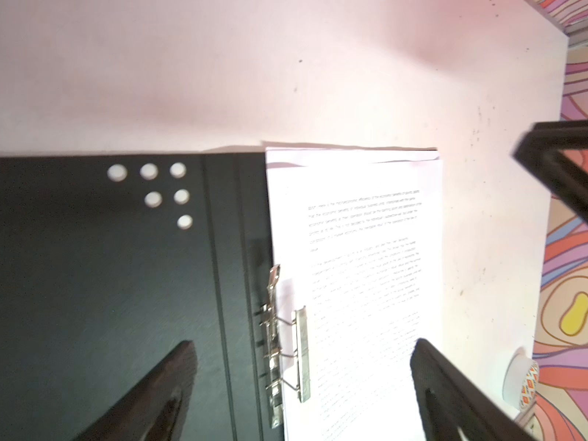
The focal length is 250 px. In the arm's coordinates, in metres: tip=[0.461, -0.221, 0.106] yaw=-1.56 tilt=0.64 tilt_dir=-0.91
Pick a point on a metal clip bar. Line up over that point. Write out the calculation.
Metal clip bar: pixel (301, 355)
Where the gripper would land: (229, 283)
Offset right in the image ≈ 0.058 m
Offset up in the image ≈ -0.069 m
Image right, in the arm's axes = (cos(yaw), sin(yaw)) = (cos(-1.56), sin(-1.56)) = (0.011, -1.000)
Image up, in the arm's axes = (-sin(yaw), cos(yaw)) = (1.000, 0.011)
Move = offset right · image right + offset up · image up = 0.058 · (0.011, -1.000) + (-0.069) · (1.000, 0.011) = (-0.068, -0.059) m
Target = tip + move = (0.461, -0.221) + (-0.068, -0.059) = (0.393, -0.280) m
Distance to move = √((-0.068)² + (-0.059)²) = 0.090 m
Lined up already (within 0.02 m)? 0.090 ≥ 0.02, so no
